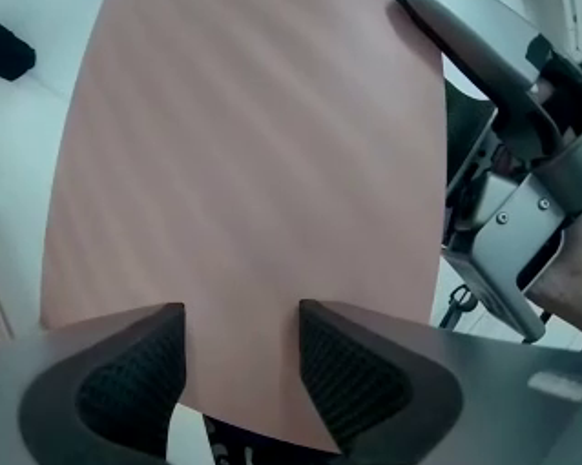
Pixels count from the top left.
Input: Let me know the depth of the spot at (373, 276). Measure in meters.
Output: Close to 0.114 metres.
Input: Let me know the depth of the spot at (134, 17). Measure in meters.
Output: About 0.107 metres from the camera.
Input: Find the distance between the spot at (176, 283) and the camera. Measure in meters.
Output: Roughly 0.119 metres.
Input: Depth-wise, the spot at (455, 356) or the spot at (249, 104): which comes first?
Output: Closer: the spot at (455, 356)
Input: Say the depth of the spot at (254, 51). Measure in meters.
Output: About 0.107 metres.
